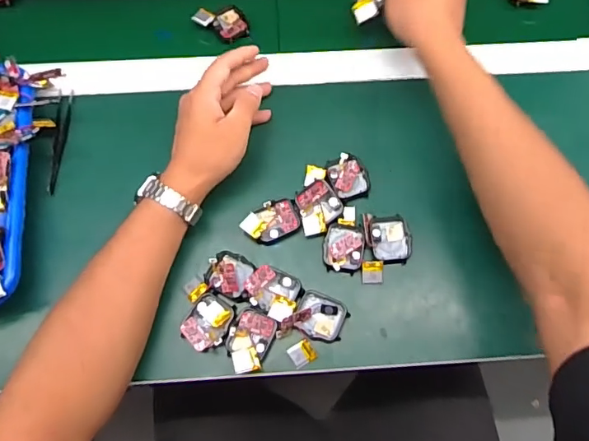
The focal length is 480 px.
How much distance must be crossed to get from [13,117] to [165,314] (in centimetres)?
24.1

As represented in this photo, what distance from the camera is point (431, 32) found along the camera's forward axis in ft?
1.39

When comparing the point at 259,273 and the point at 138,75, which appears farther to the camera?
the point at 138,75

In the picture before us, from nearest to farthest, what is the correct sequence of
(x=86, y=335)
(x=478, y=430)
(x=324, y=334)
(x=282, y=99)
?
1. (x=86, y=335)
2. (x=324, y=334)
3. (x=282, y=99)
4. (x=478, y=430)

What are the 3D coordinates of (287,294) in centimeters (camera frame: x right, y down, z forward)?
(-0.6, 6.7, 43.8)

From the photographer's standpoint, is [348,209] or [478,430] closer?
[348,209]

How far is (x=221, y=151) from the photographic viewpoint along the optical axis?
0.43 meters

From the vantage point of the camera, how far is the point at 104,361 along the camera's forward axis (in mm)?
368

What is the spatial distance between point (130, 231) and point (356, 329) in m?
0.21

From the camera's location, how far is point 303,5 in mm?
564

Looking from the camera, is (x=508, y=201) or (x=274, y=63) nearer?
(x=508, y=201)

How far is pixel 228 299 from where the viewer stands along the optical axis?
437 mm

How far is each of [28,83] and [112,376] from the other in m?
0.30

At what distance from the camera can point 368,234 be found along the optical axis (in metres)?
0.45

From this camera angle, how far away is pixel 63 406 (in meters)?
0.35

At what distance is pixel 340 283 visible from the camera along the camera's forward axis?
44.3 centimetres

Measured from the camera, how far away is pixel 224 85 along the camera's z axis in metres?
0.45

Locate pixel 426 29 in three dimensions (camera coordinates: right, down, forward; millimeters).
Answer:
(119, -173, 428)

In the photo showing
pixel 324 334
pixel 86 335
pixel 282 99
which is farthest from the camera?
pixel 282 99

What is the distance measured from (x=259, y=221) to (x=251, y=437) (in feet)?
1.12

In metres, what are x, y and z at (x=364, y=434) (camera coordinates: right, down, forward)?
(0.095, 0.287, 0.640)

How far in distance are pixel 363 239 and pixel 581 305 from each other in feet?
0.61

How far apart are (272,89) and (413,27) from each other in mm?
154
